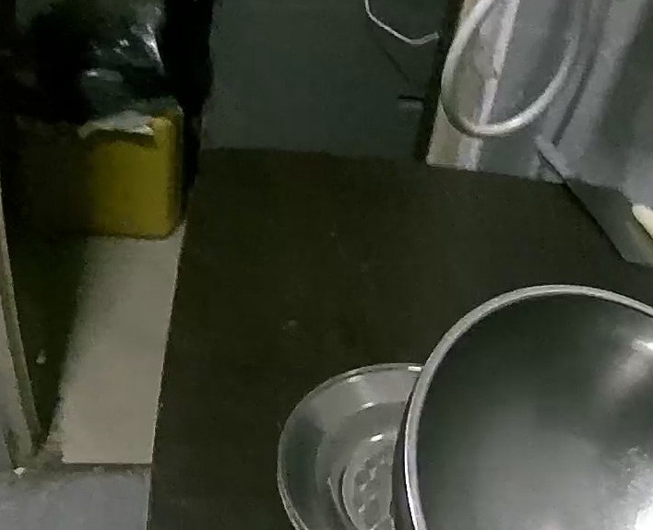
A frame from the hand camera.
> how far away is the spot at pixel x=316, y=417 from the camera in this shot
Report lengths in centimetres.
About 35.4 centimetres from the camera.
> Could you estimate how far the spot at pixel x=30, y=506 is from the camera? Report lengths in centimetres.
It's roughly 116.9 centimetres from the lens.
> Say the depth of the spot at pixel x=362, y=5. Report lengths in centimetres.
125.4 centimetres from the camera.
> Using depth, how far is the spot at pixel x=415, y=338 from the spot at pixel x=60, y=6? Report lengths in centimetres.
About 169.8 centimetres apart.
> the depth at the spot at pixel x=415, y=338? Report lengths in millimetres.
I'd say 475 millimetres.
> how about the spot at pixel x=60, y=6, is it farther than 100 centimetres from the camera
Yes.
